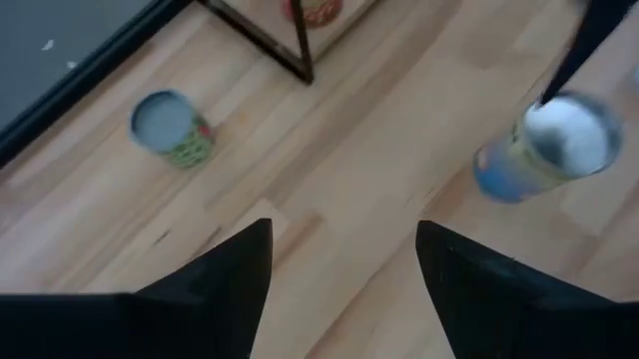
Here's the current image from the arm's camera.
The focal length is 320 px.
camera distance the spot at (409, 182) minus the spot at (606, 115) = 10.3cm
depth reading for the spot at (516, 255) = 30.7cm
d(the spot at (409, 182), the spot at (234, 163)) = 18.8cm
camera range to the spot at (234, 163) = 35.2cm
the spot at (137, 80) camera depth = 39.0cm
the spot at (606, 115) to the spot at (444, 16) dist = 22.2cm
distance between the spot at (414, 115) and the spot at (137, 80) = 33.2cm
